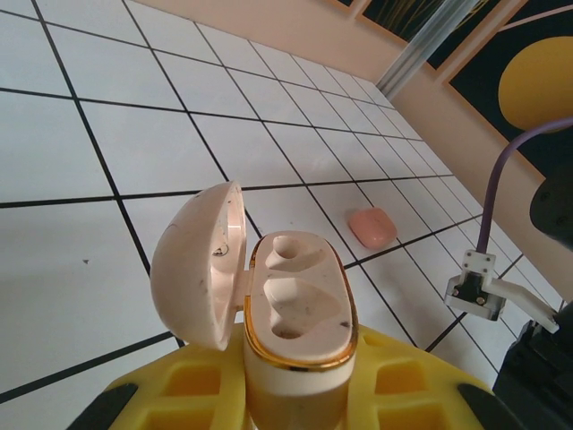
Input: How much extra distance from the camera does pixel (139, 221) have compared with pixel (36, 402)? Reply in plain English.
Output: The gap is 9 centimeters.
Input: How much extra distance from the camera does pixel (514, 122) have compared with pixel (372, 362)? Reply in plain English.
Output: The gap is 65 centimeters.
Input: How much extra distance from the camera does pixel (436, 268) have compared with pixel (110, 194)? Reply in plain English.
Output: The gap is 20 centimeters.
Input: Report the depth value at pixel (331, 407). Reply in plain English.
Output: Around 6 centimeters.
